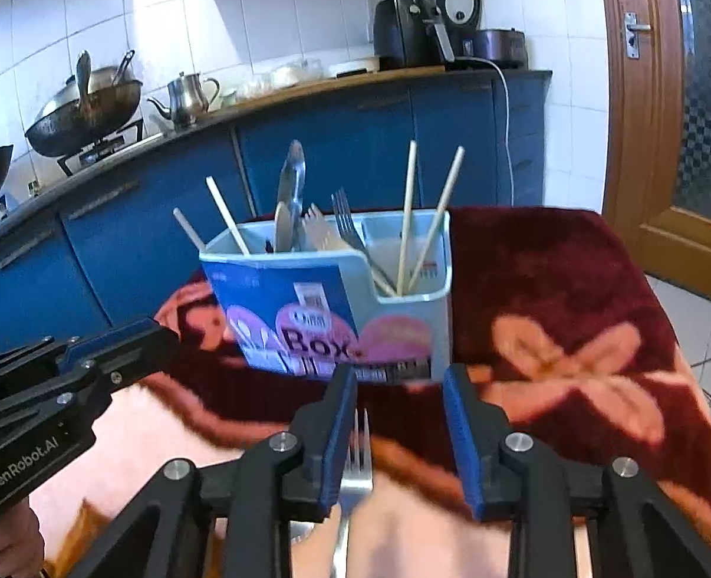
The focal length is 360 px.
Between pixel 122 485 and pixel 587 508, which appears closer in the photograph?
pixel 587 508

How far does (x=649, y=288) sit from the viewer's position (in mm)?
280

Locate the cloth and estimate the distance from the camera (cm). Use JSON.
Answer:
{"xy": [562, 286], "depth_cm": 31.9}

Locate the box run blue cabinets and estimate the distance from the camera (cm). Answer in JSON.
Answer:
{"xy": [326, 150], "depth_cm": 76.5}

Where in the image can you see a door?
(703, 68)

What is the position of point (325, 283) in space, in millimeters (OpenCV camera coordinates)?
(-18, -3, 223)

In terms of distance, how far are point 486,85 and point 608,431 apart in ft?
3.65

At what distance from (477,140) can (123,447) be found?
1.16 m

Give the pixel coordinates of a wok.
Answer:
[84,108]

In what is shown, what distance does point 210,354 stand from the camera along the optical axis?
0.34 meters

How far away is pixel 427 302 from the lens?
23.0 cm

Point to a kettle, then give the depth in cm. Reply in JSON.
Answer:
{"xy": [187, 91], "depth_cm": 85.2}

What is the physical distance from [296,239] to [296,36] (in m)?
1.16

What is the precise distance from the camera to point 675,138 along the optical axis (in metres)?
0.80

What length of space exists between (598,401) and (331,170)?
72.2cm

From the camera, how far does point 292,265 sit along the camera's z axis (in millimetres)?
224

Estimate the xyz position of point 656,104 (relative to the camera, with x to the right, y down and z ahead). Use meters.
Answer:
(1.023, -0.652, 0.802)

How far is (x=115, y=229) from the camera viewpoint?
0.56 metres

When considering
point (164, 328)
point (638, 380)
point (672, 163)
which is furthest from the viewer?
point (672, 163)

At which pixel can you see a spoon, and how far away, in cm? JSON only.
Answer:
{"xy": [291, 191], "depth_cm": 26.9}

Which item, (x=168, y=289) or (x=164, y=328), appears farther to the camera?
(x=168, y=289)

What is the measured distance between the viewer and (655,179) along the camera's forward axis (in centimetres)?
94.4

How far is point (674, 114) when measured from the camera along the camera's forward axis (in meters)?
0.76
